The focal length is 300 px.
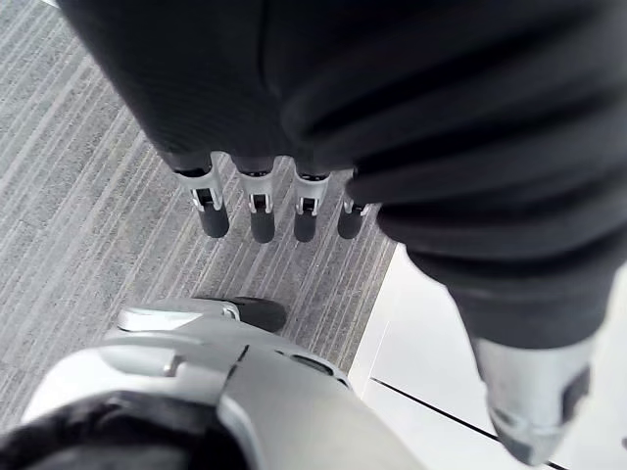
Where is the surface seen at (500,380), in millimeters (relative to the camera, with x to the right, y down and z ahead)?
(58, 45, 97)

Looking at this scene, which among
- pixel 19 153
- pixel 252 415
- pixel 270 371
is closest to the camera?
pixel 252 415

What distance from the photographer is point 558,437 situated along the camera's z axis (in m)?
0.115

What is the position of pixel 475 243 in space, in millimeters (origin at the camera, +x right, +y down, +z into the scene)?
(32, 0, 62)

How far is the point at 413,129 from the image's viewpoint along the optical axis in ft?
0.185

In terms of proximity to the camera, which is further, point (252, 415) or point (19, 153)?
point (19, 153)

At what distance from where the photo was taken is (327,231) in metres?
0.619

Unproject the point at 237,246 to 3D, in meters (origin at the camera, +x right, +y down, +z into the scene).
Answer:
(-0.162, 0.005, 0.568)

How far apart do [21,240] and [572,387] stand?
2.257ft

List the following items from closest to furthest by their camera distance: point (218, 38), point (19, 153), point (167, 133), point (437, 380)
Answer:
point (218, 38) < point (167, 133) < point (437, 380) < point (19, 153)

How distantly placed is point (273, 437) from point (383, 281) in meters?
0.542

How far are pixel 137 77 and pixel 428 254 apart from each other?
0.252 feet

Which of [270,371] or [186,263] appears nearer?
[270,371]

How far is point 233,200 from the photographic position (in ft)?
1.917

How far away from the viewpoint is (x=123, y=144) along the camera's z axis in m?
0.550

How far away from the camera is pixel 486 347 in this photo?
0.085 meters

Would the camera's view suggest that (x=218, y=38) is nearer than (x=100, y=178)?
Yes

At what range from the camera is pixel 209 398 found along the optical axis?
0.119 metres

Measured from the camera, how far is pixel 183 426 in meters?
0.108

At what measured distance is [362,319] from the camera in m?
0.605

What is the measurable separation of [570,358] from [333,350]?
0.534 m

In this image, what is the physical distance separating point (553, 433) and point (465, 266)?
0.094 meters

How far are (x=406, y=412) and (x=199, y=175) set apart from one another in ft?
1.319
